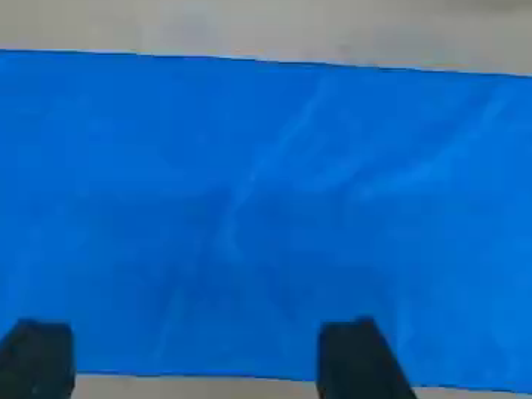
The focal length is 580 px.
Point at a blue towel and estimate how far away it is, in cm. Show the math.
Location: (193, 209)
Opposite edges: (272, 376), (286, 63)
Apparent size = sqrt((286 - 272)^2 + (376 - 63)^2) = 313 px
True size: about 33.7 cm
Depth = focal length * true size / apparent size = 580 * 33.7 / 313 = 62.4 cm
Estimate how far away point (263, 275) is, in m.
0.612
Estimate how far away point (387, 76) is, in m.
0.598
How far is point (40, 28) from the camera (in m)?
0.592
